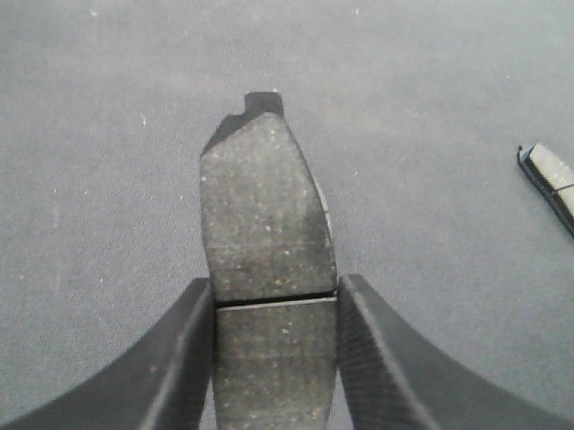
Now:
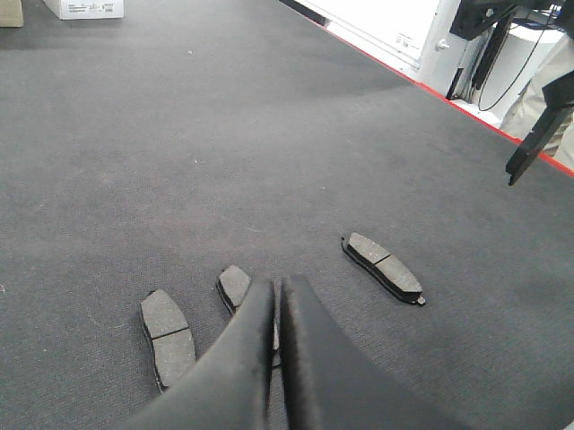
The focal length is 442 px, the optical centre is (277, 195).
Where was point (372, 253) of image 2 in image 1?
[557, 176]
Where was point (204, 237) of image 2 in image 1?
[354, 110]
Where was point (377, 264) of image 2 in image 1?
[560, 191]
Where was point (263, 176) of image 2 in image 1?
[434, 47]
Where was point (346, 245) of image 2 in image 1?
[524, 158]
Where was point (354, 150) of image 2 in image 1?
[556, 34]
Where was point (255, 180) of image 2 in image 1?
[424, 50]
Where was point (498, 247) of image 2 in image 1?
out of view
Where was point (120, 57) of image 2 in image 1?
out of view
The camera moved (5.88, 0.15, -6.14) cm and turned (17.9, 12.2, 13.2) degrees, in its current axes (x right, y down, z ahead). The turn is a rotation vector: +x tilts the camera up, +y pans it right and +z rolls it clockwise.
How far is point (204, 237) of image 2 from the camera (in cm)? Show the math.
In image 1: (354, 110)
Lens distortion: small
With the camera's turn undone = (354, 110) rotated by (-17.9, -12.2, -13.2) degrees = (254, 245)
Shift in x = 254 - 204 = 50 px
Pixels from centre = 254 - 277 = -23 px
Depth = (focal length · move right - pixels from centre · move ahead) / shift = (442 · 5.88 - (-23) · (-6.14)) / 50 = (2598.96 - 141.22) / 50 = 2457.74 / 50 = 49.2 cm
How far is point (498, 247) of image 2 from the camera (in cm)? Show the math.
In image 1: out of view, so can't triangulate
Depth ≈ 57.5 cm
